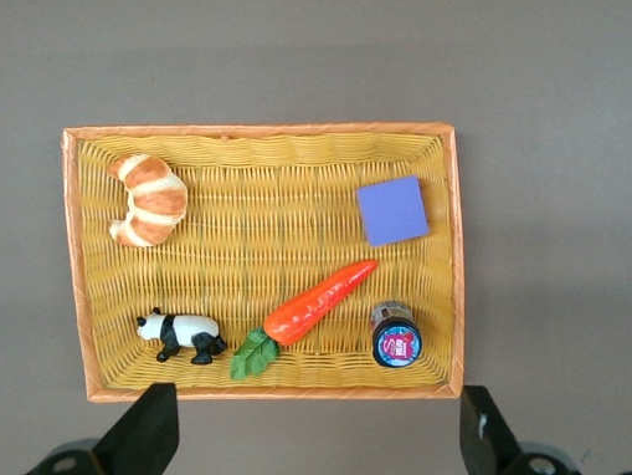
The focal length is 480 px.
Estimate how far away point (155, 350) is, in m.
0.55
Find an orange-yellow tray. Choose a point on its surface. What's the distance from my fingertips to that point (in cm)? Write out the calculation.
Where the fingertips would meet: at (318, 413), depth ≈ 16.4 cm
Orange-yellow tray: at (451, 251), depth ≈ 49.1 cm
Forward = object depth - fingertip depth = 49.1 - 16.4 = 32.7 cm
Right of the fingertips ≈ 11.4 cm
Down from the fingertips ≈ -4.2 cm
Distance = √(forward² + right² + down²) = √(32.7² + 11.4² + (-4.2)²) = 34.9 cm
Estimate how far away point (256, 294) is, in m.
0.55
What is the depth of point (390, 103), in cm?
54.0
